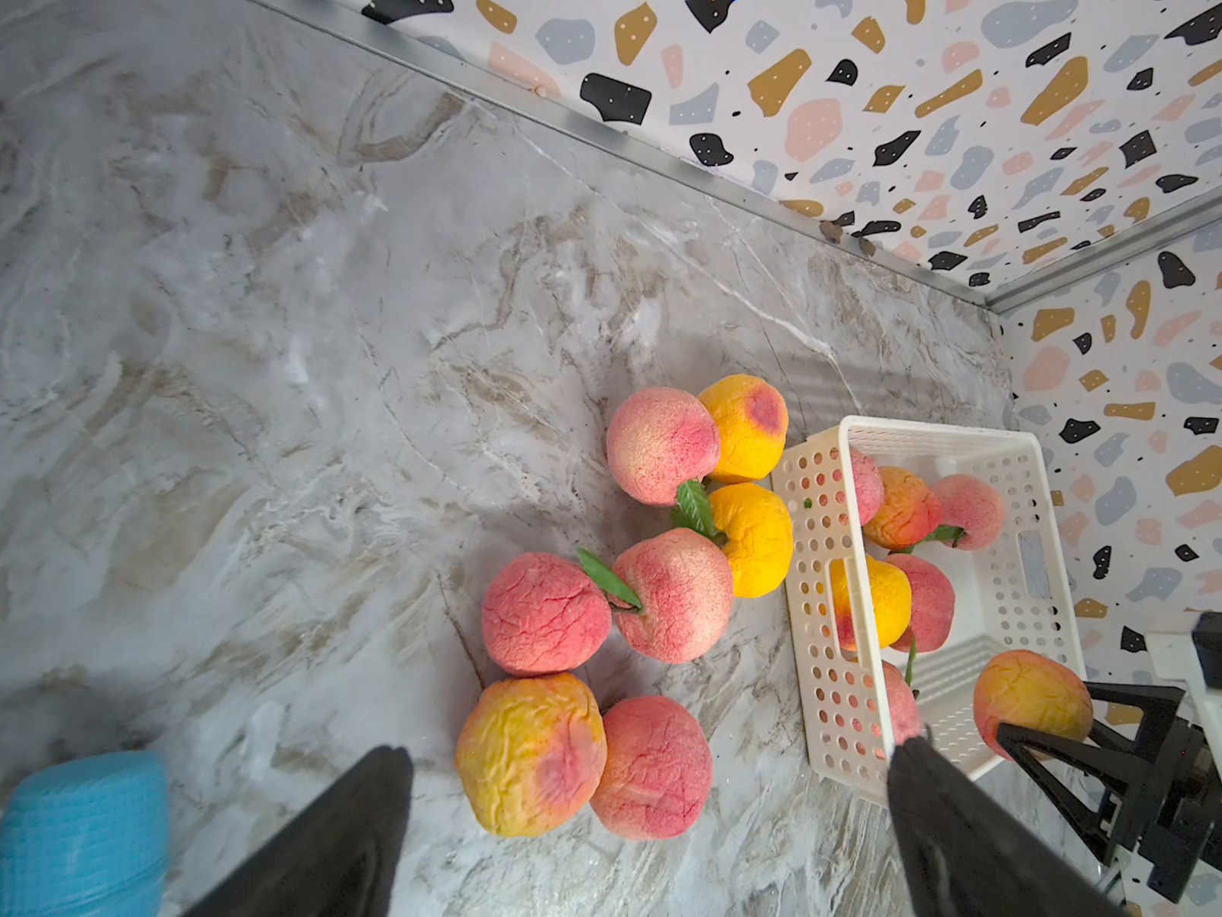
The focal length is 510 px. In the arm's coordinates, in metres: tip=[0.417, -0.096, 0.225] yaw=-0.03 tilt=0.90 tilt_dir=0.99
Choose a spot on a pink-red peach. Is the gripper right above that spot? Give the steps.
Pink-red peach: at (655, 785)
Going straight down, the gripper lands at: (424, 676)
Error right in the image ~ 0.104 m
Error up in the image ~ -0.049 m
Image right, in the arm's axes = (cos(yaw), sin(yaw)) = (cos(-0.03), sin(-0.03)) = (1.000, -0.030)
Image up, in the arm's axes = (-sin(yaw), cos(yaw)) = (0.030, 1.000)
Move = error right * image right + error up * image up = 0.104 * (1.000, -0.030) + (-0.049) * (0.030, 1.000) = (0.103, -0.052) m
Goal = tip + move = (0.417, -0.096) + (0.103, -0.052) = (0.520, -0.148) m
Length of the move = sqrt(0.103**2 + (-0.052)**2) = 0.115 m
Lined up (within 0.02 m)? 0.115 >= 0.02, so no
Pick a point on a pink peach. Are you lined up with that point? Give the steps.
Pink peach: at (661, 431)
Going straight down, the gripper lands at: (424, 676)
Error right in the image ~ 0.102 m
Error up in the image ~ 0.124 m
Image right, in the arm's axes = (cos(yaw), sin(yaw)) = (cos(-0.03), sin(-0.03)) = (1.000, -0.030)
Image up, in the arm's axes = (-sin(yaw), cos(yaw)) = (0.030, 1.000)
Move = error right * image right + error up * image up = 0.102 * (1.000, -0.030) + 0.124 * (0.030, 1.000) = (0.106, 0.121) m
Goal = tip + move = (0.417, -0.096) + (0.106, 0.121) = (0.523, 0.025) m
Length of the move = sqrt(0.106**2 + 0.121**2) = 0.161 m
Lined up (within 0.02 m)? 0.161 >= 0.02, so no
